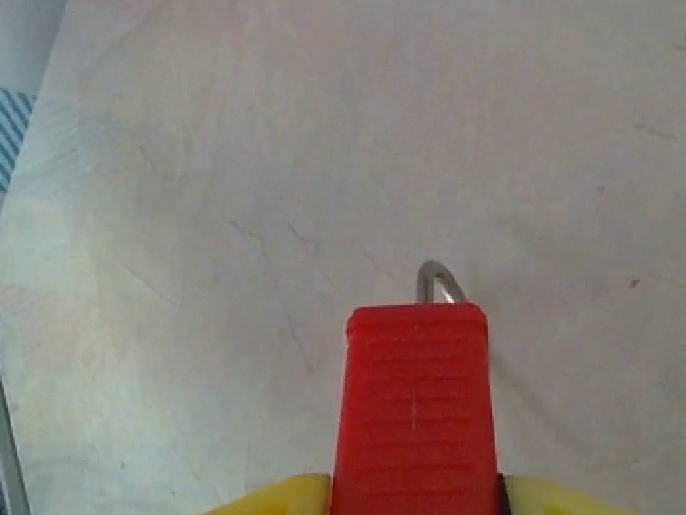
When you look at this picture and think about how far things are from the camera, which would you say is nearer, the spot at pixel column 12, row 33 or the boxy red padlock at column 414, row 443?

boxy red padlock at column 414, row 443

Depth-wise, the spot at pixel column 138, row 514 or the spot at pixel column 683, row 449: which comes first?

spot at pixel column 683, row 449

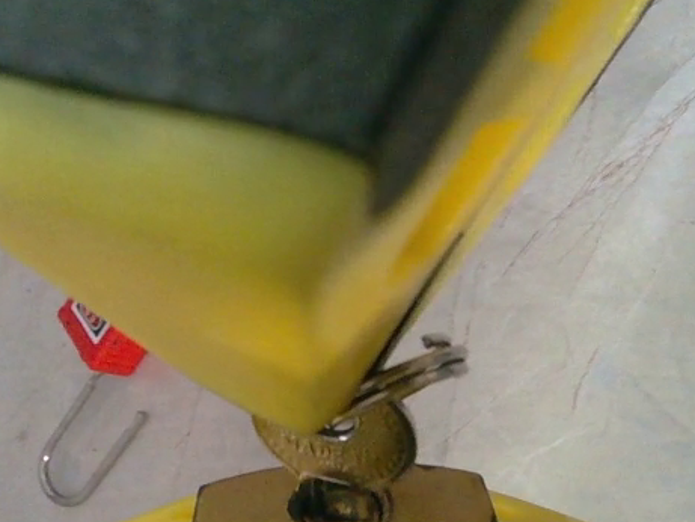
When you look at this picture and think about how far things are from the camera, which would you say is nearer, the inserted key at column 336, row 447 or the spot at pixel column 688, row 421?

inserted key at column 336, row 447

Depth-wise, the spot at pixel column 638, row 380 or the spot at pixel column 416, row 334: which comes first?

spot at pixel column 638, row 380

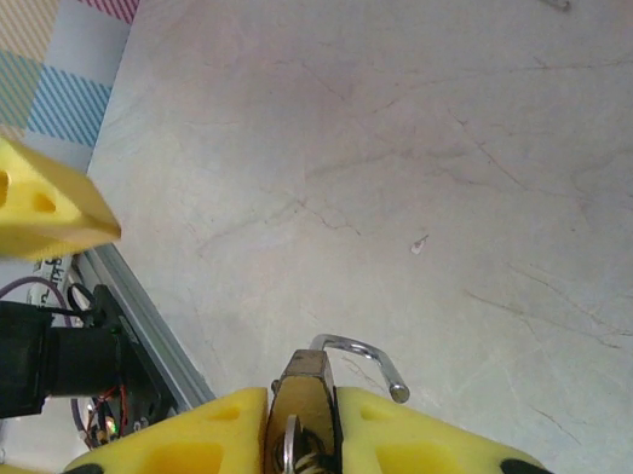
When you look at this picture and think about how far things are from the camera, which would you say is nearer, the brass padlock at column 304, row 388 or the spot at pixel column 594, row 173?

brass padlock at column 304, row 388

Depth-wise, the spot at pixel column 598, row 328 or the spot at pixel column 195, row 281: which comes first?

spot at pixel column 598, row 328

